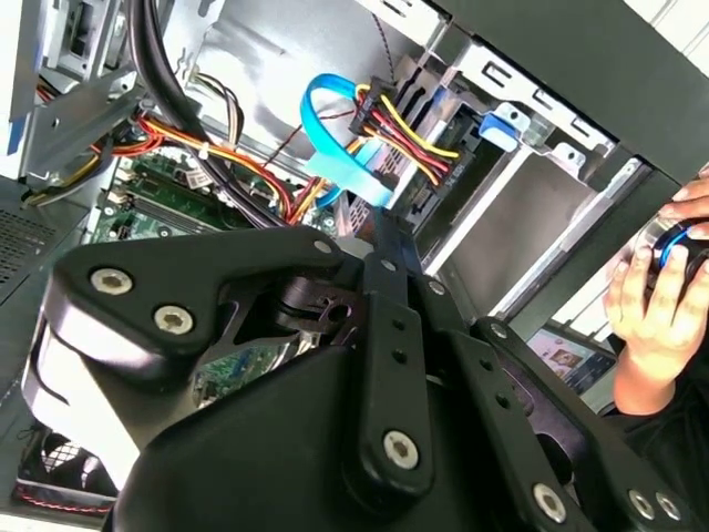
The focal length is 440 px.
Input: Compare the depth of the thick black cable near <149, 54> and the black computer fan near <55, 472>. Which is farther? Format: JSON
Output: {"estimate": "black computer fan"}
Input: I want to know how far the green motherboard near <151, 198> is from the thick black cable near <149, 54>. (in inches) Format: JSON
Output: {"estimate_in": 5.4}
